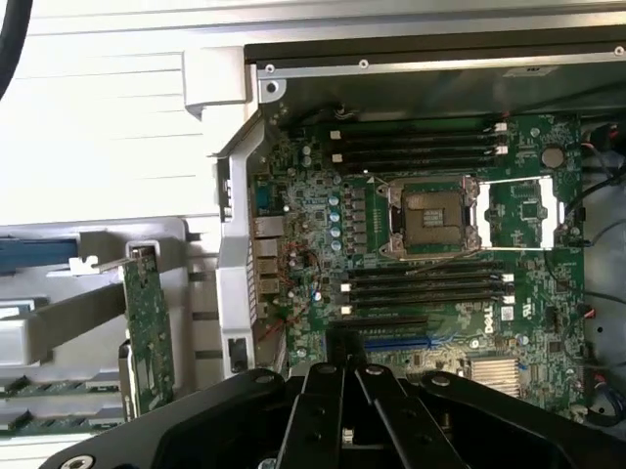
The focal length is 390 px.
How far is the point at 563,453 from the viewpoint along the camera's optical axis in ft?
0.247

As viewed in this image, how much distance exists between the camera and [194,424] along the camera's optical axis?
0.279ft

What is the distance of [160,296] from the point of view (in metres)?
0.344

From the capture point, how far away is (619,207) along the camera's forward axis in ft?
1.202

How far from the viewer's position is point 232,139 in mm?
209

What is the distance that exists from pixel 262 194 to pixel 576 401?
0.357 metres

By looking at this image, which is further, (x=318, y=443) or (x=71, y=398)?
(x=71, y=398)

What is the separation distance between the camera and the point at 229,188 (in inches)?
8.74

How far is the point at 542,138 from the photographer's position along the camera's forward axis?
35.1cm

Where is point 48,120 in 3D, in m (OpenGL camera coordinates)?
(-0.259, 0.117, -0.374)

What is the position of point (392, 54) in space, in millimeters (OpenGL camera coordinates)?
(43, 99, -205)

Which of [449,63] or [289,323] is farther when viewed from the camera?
[289,323]

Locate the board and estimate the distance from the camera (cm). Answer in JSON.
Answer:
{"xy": [440, 226], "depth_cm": 35.4}

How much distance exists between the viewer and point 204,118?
0.210m

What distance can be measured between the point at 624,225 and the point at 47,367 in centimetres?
58.1

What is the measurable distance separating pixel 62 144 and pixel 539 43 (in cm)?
40.7

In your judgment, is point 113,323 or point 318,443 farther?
point 113,323

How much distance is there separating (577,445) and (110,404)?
0.404 m
